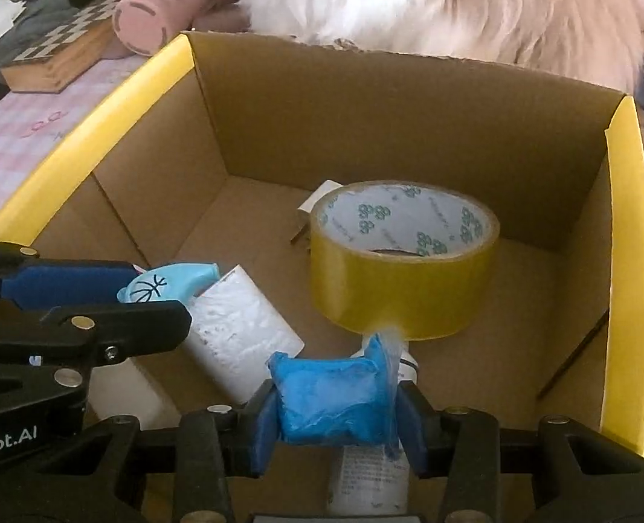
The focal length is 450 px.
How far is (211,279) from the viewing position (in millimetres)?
173

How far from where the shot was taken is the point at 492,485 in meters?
0.062

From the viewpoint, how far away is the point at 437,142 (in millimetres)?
221

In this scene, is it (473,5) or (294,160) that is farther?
(294,160)

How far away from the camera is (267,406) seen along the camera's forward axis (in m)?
0.115

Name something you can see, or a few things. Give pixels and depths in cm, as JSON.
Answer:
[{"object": "white bottle", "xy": [368, 480], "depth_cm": 15.3}, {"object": "light blue whistle-shaped toy", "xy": [169, 284], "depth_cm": 16.1}, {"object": "open cardboard box", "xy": [631, 244], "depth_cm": 12.0}, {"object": "chessboard", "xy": [60, 48], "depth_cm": 45.8}, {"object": "white packet", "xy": [241, 344], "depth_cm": 19.8}, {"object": "yellow tape roll", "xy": [402, 259], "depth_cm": 17.9}]

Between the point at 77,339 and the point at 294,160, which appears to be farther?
the point at 294,160

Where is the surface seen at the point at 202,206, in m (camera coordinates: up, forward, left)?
(0.038, 0.296, 0.081)

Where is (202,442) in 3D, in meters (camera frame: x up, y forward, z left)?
(-0.034, 0.078, 0.023)

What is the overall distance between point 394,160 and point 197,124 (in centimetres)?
12.4

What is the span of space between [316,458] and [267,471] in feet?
0.079

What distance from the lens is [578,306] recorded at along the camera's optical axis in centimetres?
16.7

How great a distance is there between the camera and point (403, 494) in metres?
0.154

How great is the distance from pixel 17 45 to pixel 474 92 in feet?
2.265

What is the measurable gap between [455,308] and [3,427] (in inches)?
6.93

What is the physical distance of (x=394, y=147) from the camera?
236 millimetres

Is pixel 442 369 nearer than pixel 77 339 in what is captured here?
No

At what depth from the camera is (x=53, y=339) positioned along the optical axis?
0.320 ft
